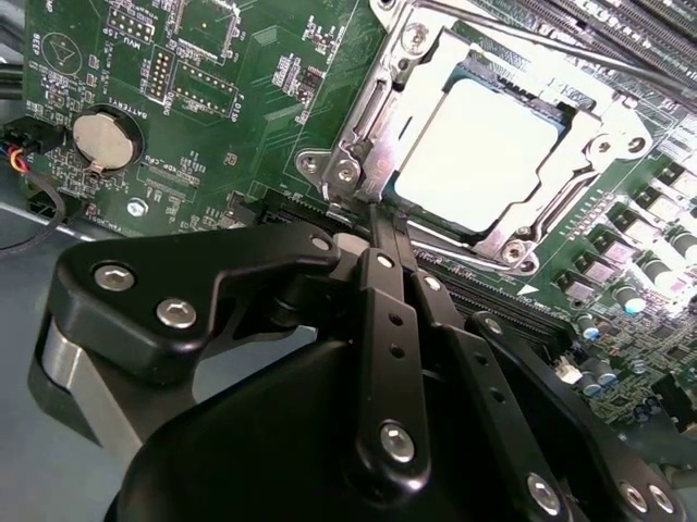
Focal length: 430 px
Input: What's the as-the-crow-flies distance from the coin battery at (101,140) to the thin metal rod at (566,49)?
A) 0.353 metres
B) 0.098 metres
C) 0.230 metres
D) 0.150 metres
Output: D)
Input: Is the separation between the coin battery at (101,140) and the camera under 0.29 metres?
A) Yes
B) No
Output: A)
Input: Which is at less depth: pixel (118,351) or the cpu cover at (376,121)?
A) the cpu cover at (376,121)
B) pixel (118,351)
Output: B)
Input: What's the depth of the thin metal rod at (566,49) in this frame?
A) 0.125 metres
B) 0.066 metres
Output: A)
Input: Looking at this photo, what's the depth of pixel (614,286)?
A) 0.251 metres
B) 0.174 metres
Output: B)
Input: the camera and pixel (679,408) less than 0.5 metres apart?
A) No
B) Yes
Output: B)
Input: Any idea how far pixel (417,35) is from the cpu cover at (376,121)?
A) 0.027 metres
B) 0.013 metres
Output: A)
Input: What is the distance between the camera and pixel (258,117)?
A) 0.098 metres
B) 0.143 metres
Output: B)
